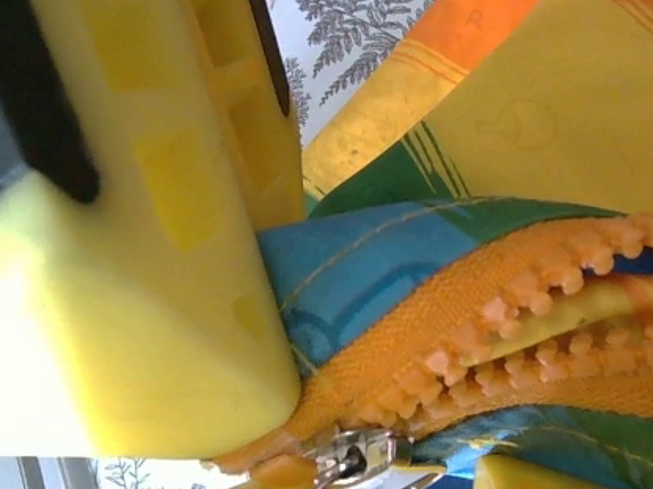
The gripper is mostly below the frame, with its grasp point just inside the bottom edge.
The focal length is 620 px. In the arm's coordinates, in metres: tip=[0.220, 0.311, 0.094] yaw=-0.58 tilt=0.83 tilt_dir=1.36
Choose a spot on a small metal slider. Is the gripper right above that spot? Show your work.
Small metal slider: pixel (361, 466)
Going straight down, the gripper lands at: (458, 479)
Error right in the image ≈ 0.006 m (measured in the arm's xy plane; from this camera angle, the point appears left of the landing spot)
Error up in the image ≈ 0.004 m
Image right, in the arm's axes = (cos(yaw), sin(yaw)) = (cos(-0.58), sin(-0.58)) = (0.836, -0.548)
Image up, in the arm's axes = (-sin(yaw), cos(yaw)) = (0.548, 0.836)
Move = error right · image right + error up · image up = 0.006 · (0.836, -0.548) + 0.004 · (0.548, 0.836) = (0.007, 0.000) m
Goal = tip + move = (0.220, 0.311) + (0.007, 0.000) = (0.227, 0.311) m
Distance to move = √(0.007² + 0.000²) = 0.007 m
Lined up (within 0.02 m)? 0.007 < 0.02, so yes
